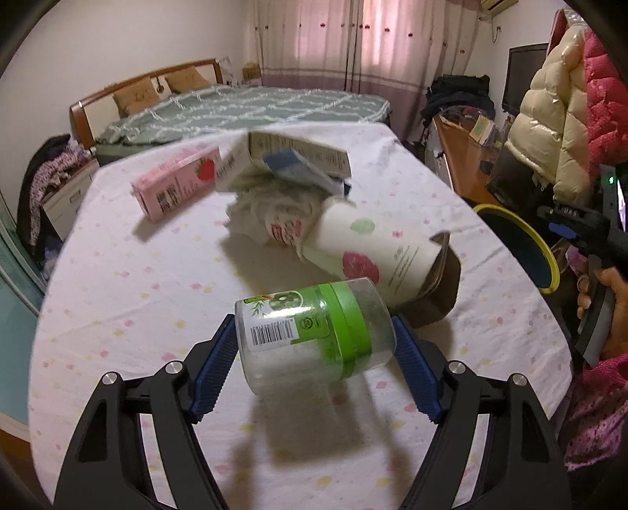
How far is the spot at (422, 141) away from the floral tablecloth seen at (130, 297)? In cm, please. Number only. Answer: 299.2
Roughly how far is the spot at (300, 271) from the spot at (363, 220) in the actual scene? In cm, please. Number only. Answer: 7.9
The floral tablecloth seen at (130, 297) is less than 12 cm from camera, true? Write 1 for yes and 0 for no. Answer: 0
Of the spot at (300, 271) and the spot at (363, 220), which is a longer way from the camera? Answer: spot at (300, 271)
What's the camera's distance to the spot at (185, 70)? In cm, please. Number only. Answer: 173.1
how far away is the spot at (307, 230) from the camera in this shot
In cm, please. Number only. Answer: 15.9
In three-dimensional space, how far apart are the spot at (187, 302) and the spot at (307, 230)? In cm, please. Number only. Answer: 11.5
